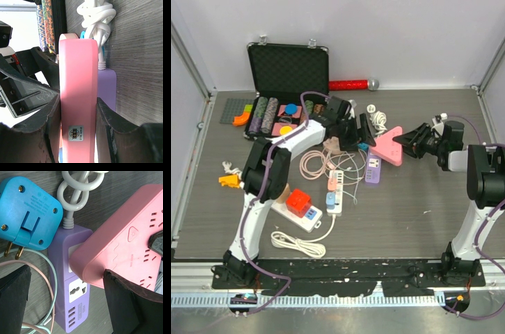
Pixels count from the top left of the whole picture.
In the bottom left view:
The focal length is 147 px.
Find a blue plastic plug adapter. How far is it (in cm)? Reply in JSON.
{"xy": [24, 214], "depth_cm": 13.0}
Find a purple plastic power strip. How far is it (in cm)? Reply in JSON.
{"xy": [72, 283], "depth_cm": 18.8}
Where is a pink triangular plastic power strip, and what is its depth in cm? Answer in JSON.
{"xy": [127, 245], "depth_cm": 15.0}
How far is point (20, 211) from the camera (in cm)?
12.7
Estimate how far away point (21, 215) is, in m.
0.129
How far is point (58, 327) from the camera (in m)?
0.254
